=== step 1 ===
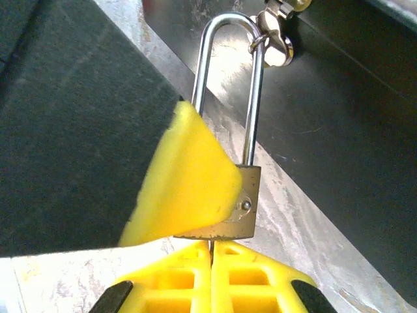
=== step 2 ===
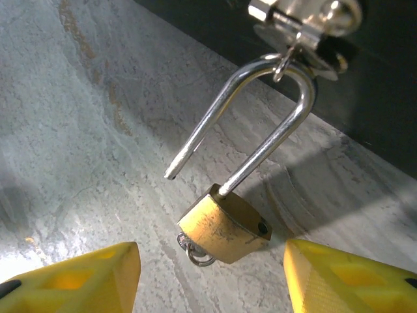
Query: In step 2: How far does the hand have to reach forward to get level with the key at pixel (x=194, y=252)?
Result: 2.0 cm.
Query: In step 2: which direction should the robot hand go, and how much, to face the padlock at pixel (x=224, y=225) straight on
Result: 0.5 cm to the right / 0.8 cm up.
